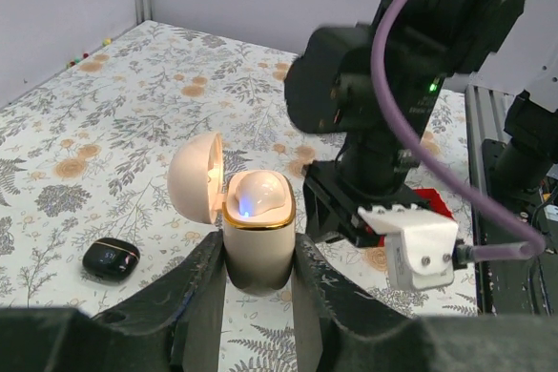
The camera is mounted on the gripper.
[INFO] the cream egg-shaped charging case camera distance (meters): 0.121
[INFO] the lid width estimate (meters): 0.016
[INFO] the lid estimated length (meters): 0.026
